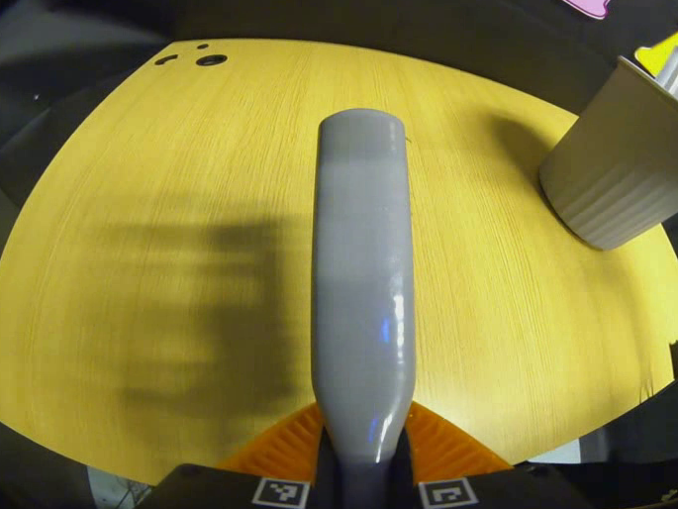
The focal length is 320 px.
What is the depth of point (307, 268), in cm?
26.2
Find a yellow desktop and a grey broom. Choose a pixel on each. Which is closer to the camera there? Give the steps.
Yellow desktop: at (146, 224), depth ≈ 24.2 cm
Grey broom: at (362, 273), depth ≈ 10.8 cm
Comparison: 10.8 < 24.2
Closer: grey broom
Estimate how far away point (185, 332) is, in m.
0.21
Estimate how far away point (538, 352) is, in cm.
27.1
